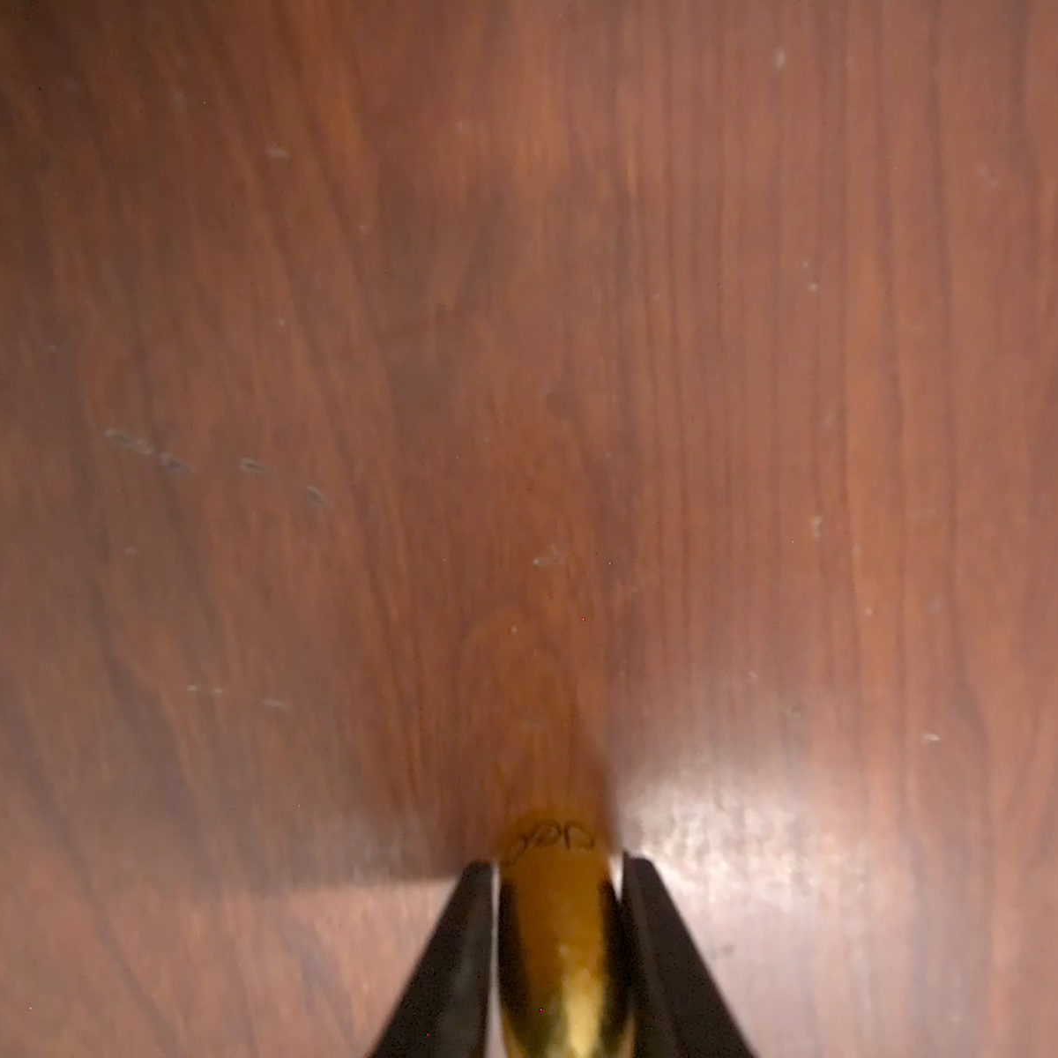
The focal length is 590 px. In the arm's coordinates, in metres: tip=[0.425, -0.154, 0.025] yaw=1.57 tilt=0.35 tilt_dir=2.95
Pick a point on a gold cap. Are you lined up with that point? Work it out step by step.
Gold cap: at (556, 933)
Going straight down, the gripper lands at: (563, 880)
Offset right in the image ≈ -0.002 m
Offset up in the image ≈ 0.005 m (measured parallel to the ground, though from here the point appears below the landing spot)
Image right, in the arm's axes = (cos(yaw), sin(yaw)) = (cos(1.57), sin(1.57)) = (0.001, 1.000)
Image up, in the arm's axes = (-sin(yaw), cos(yaw)) = (-1.000, 0.001)
Move = offset right × image right + offset up × image up = -0.002 × (0.001, 1.000) + 0.005 × (-1.000, 0.001) = (-0.005, -0.002) m
Target = tip + move = (0.425, -0.154) + (-0.005, -0.002) = (0.420, -0.156) m
Length of the move = √((-0.005)² + (-0.002)²) = 0.005 m
Lined up (within 0.02 m)? 0.005 < 0.02, so yes
